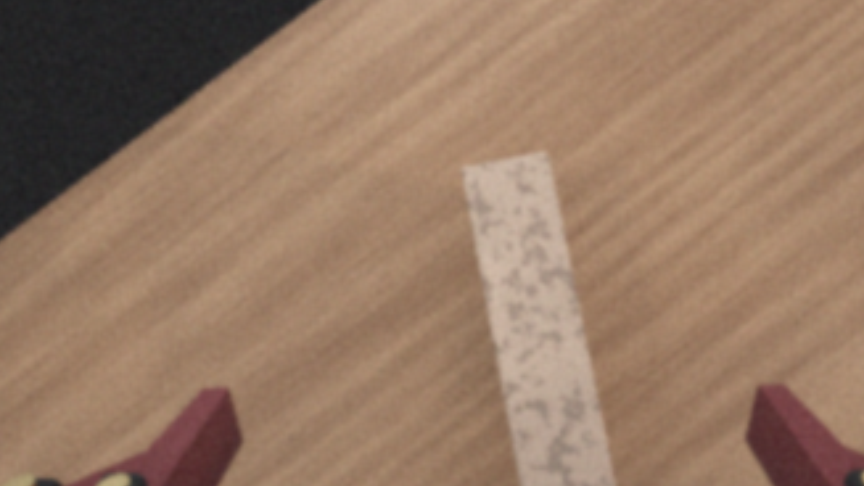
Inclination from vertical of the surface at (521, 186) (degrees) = 90
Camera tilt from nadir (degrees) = 10
